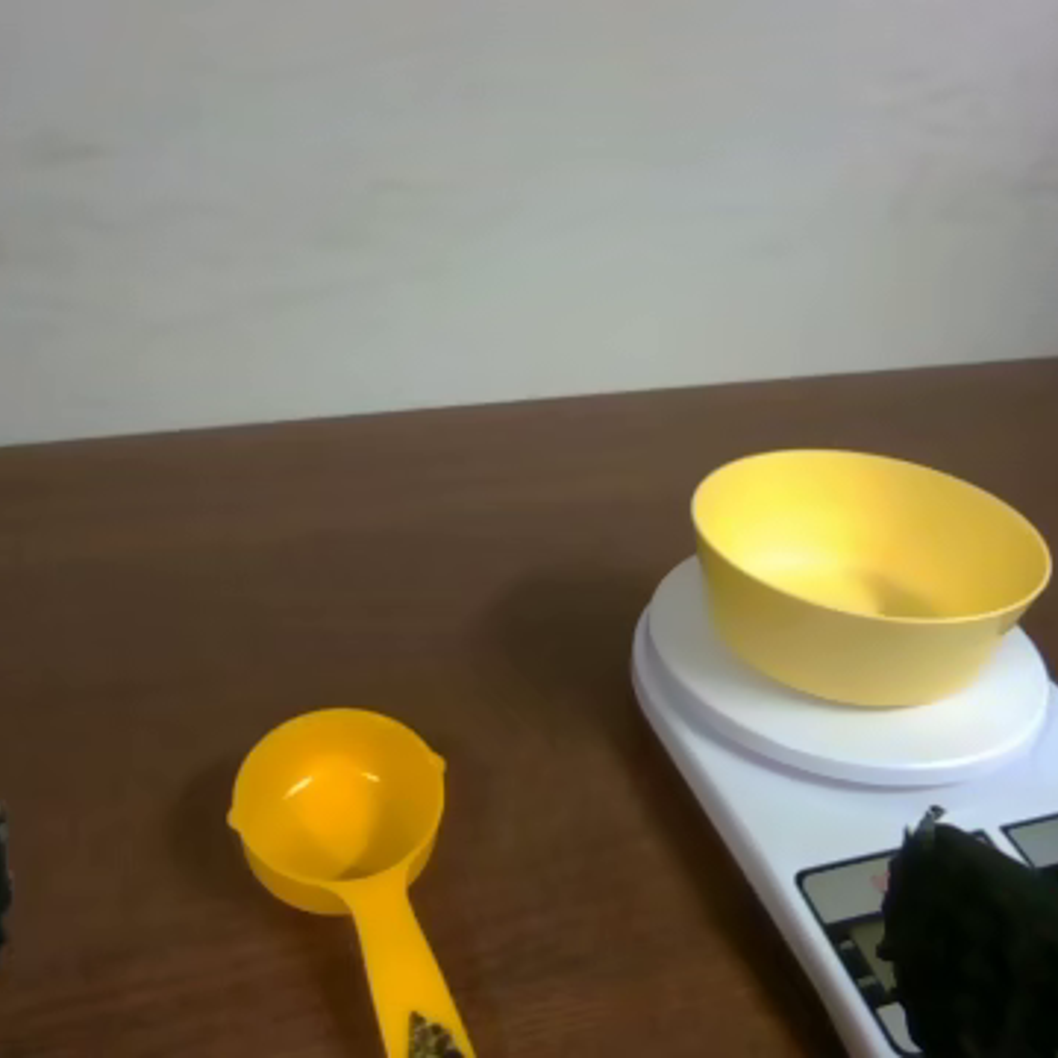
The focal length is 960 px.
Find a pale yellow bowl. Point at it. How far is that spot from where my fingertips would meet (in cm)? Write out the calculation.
Where the fingertips would meet: at (454, 868), depth: about 9.5 cm
Pale yellow bowl: at (877, 568), depth: about 38.5 cm
Ahead = object depth - fingertip depth = 38.5 - 9.5 = 29.0 cm
Right of the fingertips: about 16.8 cm
Down from the fingertips: about -1.9 cm
Straight-line distance = sqrt(ahead^2 + right^2 + down^2) = sqrt(29.0^2 + 16.8^2 + (-1.9)^2) = 33.6 cm
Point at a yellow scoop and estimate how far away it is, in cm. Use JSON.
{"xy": [333, 818], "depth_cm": 31.5}
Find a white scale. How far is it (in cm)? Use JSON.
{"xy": [818, 774], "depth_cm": 30.9}
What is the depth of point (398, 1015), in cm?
25.0
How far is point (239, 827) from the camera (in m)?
0.286
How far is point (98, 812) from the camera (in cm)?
32.9
